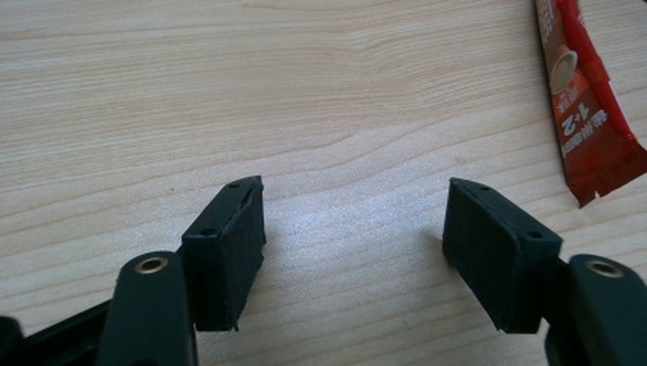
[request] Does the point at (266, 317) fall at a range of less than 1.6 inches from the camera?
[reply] Nope.
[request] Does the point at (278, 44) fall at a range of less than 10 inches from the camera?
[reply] Yep.
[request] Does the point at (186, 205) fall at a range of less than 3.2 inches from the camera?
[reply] Nope.
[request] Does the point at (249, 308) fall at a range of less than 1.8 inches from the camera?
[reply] Nope.
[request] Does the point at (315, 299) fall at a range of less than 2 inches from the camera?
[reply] Nope.
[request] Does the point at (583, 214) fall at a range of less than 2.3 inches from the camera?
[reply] Nope.
